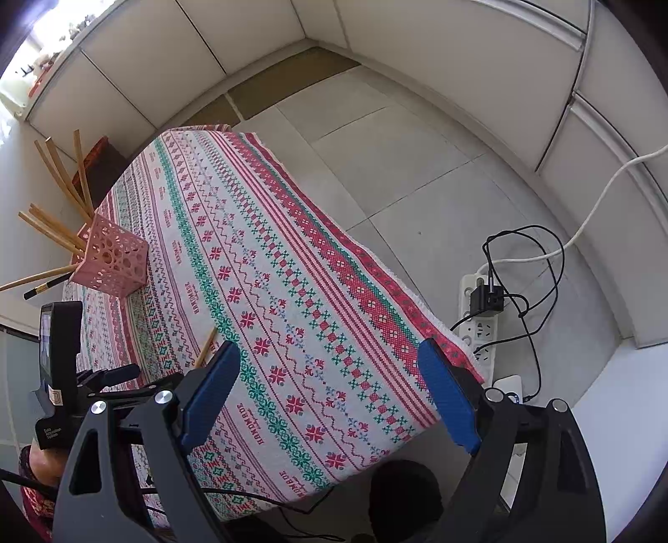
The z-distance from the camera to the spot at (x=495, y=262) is 40.9 centimetres.
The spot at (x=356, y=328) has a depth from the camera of 19.1 centimetres.
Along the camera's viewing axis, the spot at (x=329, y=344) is 19.3 centimetres out.
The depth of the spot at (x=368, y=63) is 67.4 centimetres.
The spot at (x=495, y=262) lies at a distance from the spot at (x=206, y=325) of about 47.1 centimetres.
